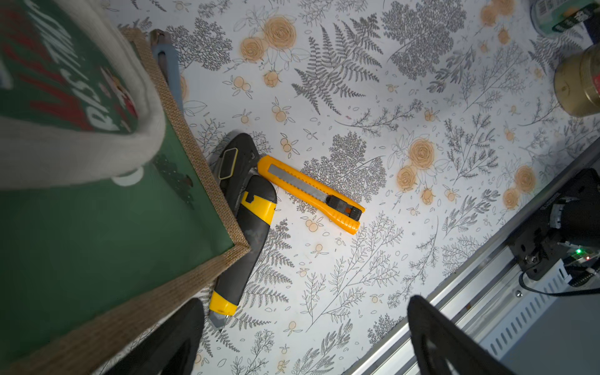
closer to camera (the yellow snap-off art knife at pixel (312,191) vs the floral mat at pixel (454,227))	The yellow snap-off art knife.
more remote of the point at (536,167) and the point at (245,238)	The point at (536,167).
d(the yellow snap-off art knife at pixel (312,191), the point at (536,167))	36.5 cm.
